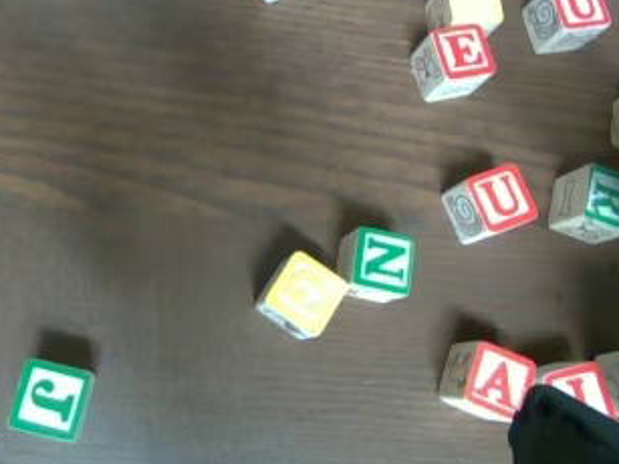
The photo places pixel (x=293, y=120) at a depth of 36.3 centimetres.
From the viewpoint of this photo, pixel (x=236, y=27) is 36.7 centimetres away.
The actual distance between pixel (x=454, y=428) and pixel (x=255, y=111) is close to 19.3 centimetres.
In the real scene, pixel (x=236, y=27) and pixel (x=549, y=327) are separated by 23.6 centimetres, point to point.
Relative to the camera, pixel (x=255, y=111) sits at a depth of 35.9 centimetres.
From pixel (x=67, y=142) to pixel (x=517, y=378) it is 25.0 centimetres.
